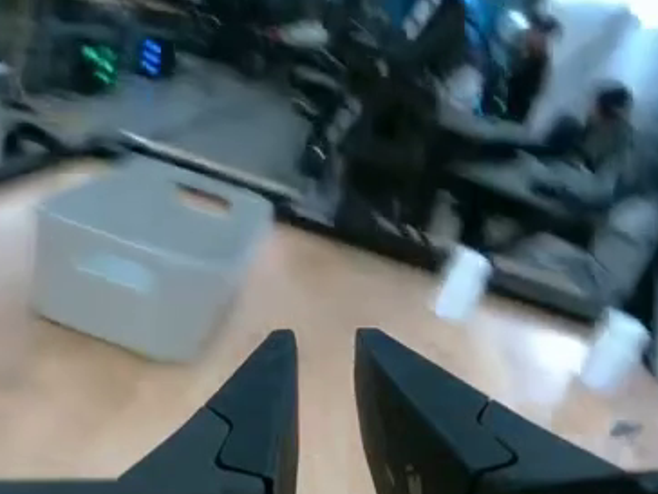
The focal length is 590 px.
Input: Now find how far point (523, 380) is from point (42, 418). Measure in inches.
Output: roughly 16.4 inches
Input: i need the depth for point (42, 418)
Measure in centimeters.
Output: roughly 30.4 centimeters
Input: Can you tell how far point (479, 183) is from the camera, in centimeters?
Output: roughly 117.7 centimeters
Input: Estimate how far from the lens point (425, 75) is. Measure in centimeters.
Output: roughly 63.0 centimeters
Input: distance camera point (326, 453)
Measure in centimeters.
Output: roughly 36.2 centimeters
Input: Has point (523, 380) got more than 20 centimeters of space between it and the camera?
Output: yes
